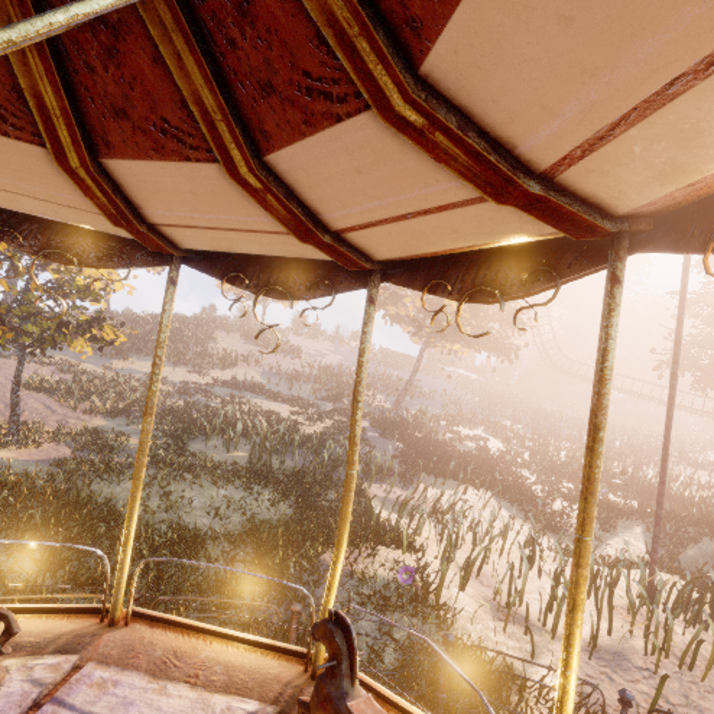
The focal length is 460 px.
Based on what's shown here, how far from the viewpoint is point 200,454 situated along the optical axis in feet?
47.8

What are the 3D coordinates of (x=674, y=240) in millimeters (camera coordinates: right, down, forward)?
(1785, -642, 2571)

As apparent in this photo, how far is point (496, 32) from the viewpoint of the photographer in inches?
60.4

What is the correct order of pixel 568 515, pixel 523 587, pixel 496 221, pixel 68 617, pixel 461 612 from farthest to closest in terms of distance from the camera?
pixel 568 515 > pixel 523 587 > pixel 461 612 > pixel 68 617 > pixel 496 221

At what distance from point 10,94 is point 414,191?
2.18m

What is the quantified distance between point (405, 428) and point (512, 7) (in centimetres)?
2782

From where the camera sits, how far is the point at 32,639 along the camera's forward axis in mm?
3727

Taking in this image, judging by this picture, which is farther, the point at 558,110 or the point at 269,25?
the point at 269,25

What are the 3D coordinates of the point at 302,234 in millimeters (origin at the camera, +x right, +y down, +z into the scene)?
(-349, -795, 3191)

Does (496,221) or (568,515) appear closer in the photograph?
(496,221)

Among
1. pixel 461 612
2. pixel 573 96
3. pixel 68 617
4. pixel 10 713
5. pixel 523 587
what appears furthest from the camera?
pixel 523 587

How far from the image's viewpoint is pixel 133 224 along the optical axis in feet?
11.6

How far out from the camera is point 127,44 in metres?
2.38

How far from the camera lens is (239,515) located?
38.5 feet

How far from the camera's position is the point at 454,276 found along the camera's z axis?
12.2 feet

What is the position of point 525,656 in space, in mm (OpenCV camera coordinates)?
(2697, 4797, 6843)

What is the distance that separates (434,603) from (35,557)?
6793 mm

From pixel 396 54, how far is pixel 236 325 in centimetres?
5511

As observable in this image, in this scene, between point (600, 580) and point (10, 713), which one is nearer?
point (10, 713)

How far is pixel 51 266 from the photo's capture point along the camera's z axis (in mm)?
14314

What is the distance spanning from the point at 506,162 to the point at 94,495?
34.8 ft

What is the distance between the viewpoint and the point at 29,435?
13.7 metres

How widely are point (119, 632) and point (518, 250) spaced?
4.57 metres
